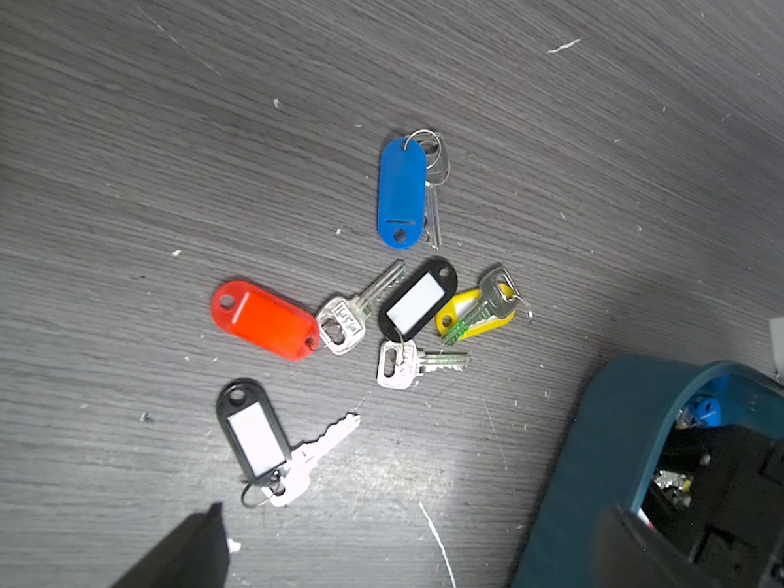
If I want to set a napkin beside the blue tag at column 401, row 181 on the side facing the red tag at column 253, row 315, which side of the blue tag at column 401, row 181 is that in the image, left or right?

left

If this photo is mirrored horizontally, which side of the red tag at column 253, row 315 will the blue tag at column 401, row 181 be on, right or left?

left

